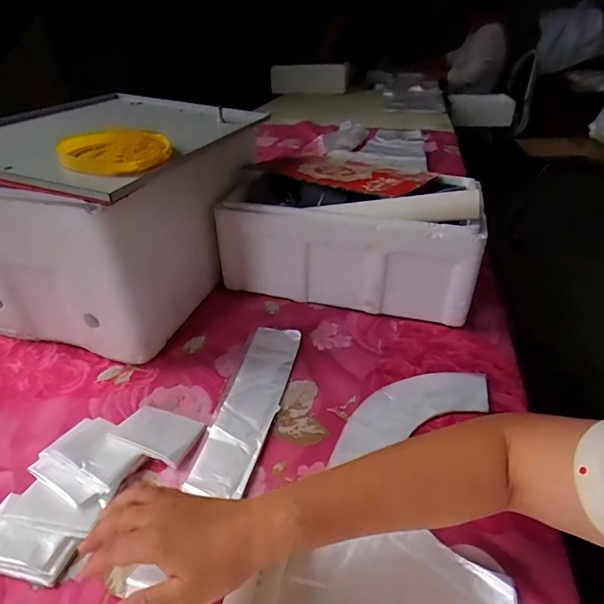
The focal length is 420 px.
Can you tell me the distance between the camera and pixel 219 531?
0.299 meters

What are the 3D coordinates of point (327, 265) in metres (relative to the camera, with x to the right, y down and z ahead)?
(0.038, -0.054, 0.639)

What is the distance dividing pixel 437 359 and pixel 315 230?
9.74 inches

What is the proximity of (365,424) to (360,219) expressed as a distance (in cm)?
27.2

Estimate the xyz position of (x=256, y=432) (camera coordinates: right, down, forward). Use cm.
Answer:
(-5.2, 14.8, 48.4)

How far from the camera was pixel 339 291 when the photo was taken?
65.9 centimetres

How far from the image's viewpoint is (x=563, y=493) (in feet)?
0.931

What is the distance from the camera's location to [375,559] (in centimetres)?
37.4

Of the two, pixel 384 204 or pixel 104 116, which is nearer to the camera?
pixel 384 204

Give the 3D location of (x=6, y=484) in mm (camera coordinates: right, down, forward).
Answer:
(-304, 187, 437)

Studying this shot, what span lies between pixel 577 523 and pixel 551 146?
2.486 m

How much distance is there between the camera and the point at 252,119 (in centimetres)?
70.8

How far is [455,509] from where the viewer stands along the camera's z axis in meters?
0.318

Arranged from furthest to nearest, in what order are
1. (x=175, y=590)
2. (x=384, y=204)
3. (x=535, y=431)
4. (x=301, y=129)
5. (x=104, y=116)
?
(x=301, y=129), (x=104, y=116), (x=384, y=204), (x=535, y=431), (x=175, y=590)

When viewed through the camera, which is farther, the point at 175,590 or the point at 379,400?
the point at 379,400

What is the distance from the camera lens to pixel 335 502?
30.9cm

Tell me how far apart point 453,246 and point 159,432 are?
43.2 cm

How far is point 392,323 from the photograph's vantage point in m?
0.651

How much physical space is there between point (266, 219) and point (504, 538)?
0.475 metres

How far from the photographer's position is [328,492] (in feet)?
1.023

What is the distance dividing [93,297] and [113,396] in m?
0.126

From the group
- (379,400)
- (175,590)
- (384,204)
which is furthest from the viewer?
(384,204)

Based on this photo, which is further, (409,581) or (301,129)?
(301,129)
